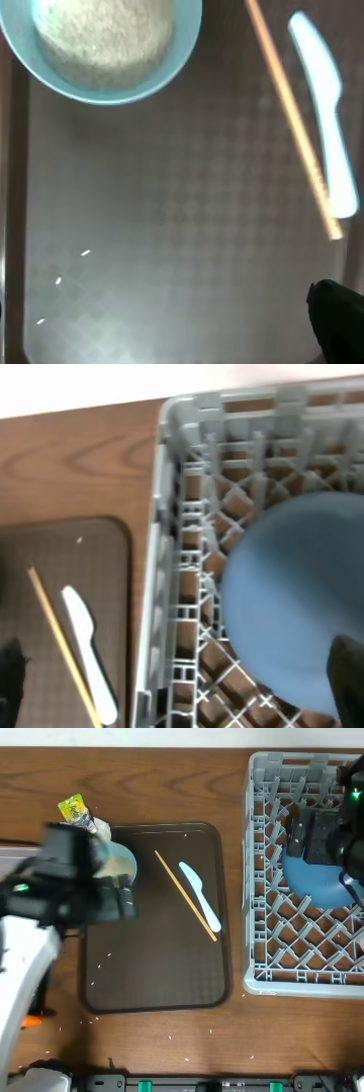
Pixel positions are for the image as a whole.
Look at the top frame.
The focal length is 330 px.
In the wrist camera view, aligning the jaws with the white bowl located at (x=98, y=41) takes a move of 4 cm to the left and 6 cm up.
